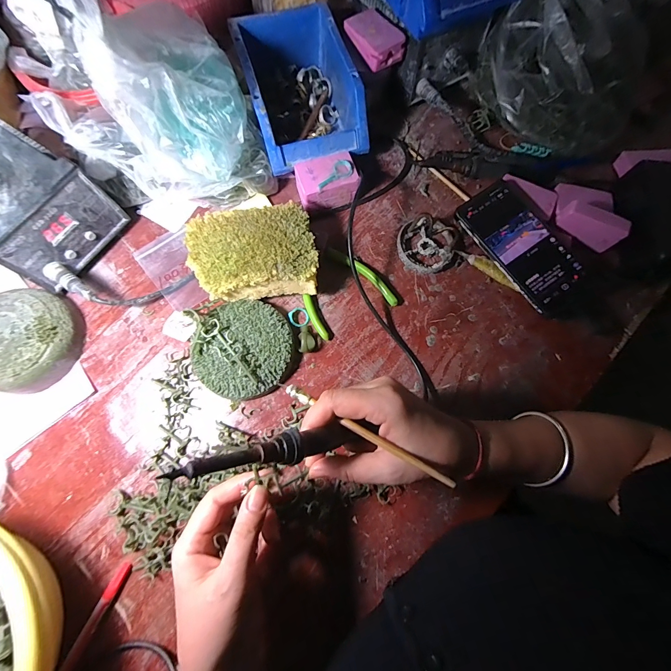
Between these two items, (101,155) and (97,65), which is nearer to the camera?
(97,65)

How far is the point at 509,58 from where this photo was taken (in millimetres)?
389

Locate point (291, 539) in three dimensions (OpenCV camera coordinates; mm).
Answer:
(-42, 194, 315)

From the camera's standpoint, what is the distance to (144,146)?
31.9cm

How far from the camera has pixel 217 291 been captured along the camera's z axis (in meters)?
0.34

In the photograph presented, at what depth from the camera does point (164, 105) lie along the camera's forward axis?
0.30 metres

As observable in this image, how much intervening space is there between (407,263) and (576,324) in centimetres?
20.2

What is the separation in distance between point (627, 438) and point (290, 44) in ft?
1.89

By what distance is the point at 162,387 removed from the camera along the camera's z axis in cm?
33.6

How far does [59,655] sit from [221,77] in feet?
1.78

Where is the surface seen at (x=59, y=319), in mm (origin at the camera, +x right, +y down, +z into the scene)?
(-283, -17, 338)

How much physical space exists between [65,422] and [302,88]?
47.9 cm

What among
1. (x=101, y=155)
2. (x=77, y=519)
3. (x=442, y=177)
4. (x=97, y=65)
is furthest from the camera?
(x=442, y=177)

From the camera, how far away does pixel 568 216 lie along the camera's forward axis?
380 millimetres

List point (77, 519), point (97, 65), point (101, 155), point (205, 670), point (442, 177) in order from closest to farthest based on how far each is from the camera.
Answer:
point (205, 670)
point (97, 65)
point (77, 519)
point (101, 155)
point (442, 177)

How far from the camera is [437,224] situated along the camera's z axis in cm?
40.2

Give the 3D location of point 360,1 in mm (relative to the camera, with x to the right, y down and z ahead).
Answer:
(32, -423, 417)

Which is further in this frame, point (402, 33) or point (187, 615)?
point (402, 33)

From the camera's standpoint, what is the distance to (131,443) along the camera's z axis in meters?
0.34

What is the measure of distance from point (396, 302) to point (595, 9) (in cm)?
38.0

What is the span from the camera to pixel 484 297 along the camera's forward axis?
389 millimetres

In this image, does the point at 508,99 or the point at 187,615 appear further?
the point at 508,99

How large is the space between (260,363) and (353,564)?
0.21 m
